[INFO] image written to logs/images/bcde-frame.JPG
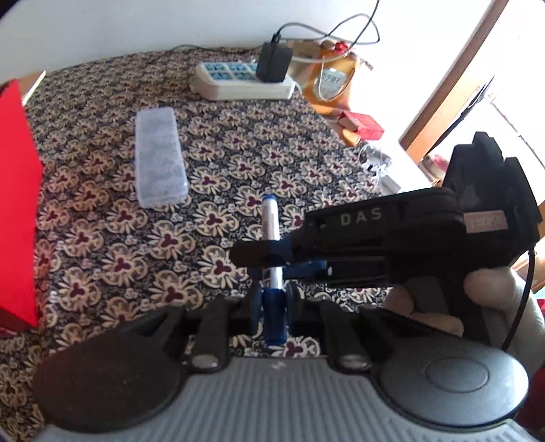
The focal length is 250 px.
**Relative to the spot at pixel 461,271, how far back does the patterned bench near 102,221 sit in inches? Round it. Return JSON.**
{"value_in": 3}

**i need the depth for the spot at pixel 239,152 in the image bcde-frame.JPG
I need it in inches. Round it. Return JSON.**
{"value_in": 12}

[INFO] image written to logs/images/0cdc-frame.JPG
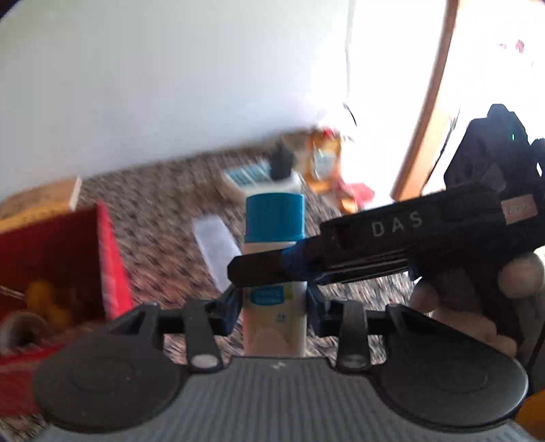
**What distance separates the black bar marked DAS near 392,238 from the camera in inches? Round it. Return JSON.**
{"value_in": 4}

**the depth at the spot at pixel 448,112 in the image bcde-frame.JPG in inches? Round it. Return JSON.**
{"value_in": 42}

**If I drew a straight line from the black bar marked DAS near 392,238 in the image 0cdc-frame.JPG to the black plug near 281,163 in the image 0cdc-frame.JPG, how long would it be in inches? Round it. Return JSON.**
{"value_in": 17}

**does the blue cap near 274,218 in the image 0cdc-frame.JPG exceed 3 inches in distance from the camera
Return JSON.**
{"value": true}

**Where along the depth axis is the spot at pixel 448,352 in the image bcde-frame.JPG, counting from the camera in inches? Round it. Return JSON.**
{"value_in": 2}

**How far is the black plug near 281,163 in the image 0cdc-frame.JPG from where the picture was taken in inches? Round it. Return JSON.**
{"value_in": 20}

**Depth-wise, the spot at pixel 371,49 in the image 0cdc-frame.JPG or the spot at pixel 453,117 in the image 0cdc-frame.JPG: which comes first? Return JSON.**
{"value": "spot at pixel 371,49 in the image 0cdc-frame.JPG"}

